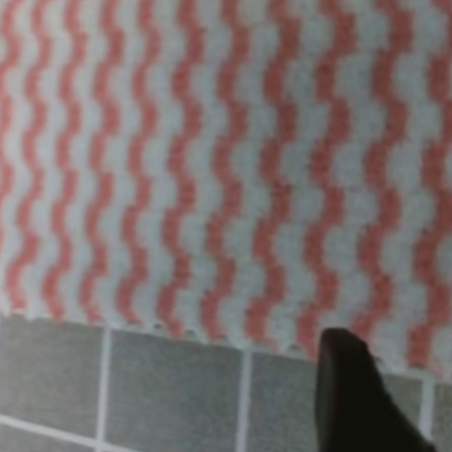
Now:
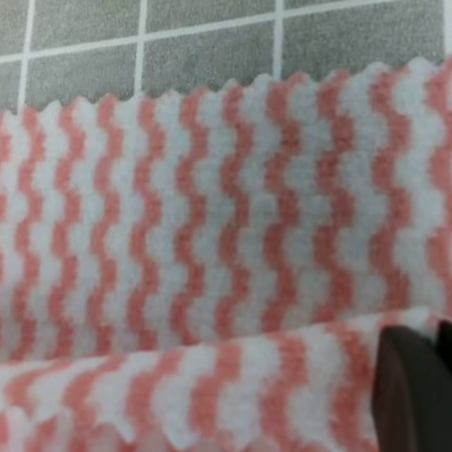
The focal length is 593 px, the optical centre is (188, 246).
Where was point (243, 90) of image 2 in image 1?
out of view
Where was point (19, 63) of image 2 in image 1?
out of view
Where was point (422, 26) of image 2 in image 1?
out of view
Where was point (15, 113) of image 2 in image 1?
out of view
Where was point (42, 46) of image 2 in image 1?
out of view
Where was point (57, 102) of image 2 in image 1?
out of view
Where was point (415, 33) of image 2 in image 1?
out of view
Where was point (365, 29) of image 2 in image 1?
out of view
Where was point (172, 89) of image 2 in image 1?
out of view
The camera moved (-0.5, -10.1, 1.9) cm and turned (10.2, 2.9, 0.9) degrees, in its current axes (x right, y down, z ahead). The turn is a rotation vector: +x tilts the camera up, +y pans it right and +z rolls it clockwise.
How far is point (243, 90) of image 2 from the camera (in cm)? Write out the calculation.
In image 1: out of view, so can't triangulate
Depth ≈ 18.4 cm
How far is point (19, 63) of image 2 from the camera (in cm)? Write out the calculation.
In image 1: out of view, so can't triangulate
Depth ≈ 22.3 cm
